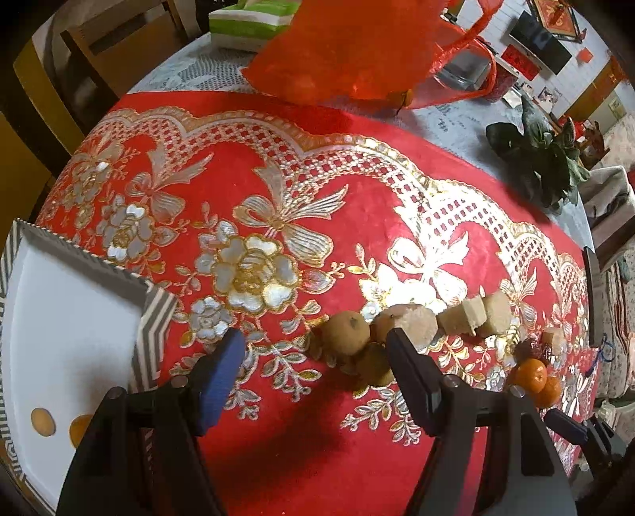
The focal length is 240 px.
What's the distance to the surface at [428, 151] from the camera position?
Answer:
19.3 cm
please estimate depth for the surface at [166, 179]
Answer:
15.3 cm
Work out how far the surface at [393, 411] is from the surface at [166, 179].
Answer:
22.8 cm
What's the range from the camera to the surface at [366, 382]?
Answer:
13.1 cm
quick q: the surface at [486, 178] farther from cam than the surface at [340, 209]? Yes or no?
Answer:
Yes
How far does the surface at [340, 209] sit from the surface at [486, 178]?
Answer:
17.6 cm
How far does the surface at [393, 411] lie from the point of view of this shot?
Answer:
12.7 cm
What depth would a depth sensor at the camera report for the surface at [252, 401]?
Answer:
12.1 cm
